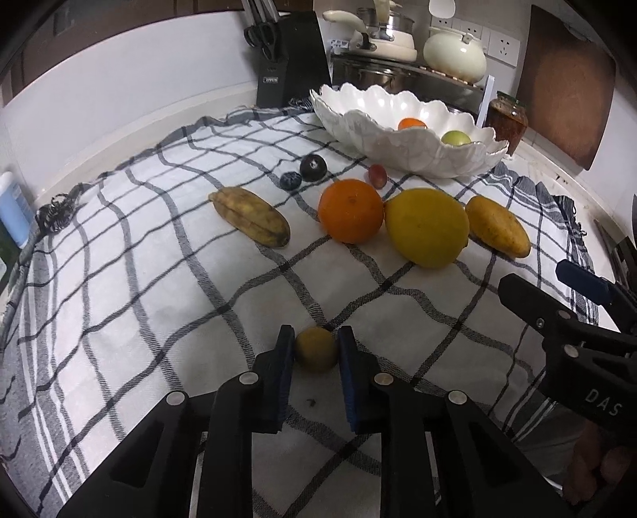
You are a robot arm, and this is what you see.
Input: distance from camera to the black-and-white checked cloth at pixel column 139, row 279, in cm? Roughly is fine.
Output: Roughly 16 cm from the viewpoint.
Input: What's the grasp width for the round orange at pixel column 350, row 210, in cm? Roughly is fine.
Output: Something like 5 cm.
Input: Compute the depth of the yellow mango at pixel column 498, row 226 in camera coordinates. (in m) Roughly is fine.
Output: Maybe 0.17 m.
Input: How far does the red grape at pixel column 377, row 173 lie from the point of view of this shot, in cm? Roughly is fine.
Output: It's about 23 cm away.
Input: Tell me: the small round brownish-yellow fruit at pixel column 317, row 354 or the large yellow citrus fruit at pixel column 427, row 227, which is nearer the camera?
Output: The small round brownish-yellow fruit, by the look of it.
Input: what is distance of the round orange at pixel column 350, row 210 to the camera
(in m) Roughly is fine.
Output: That's 0.16 m.
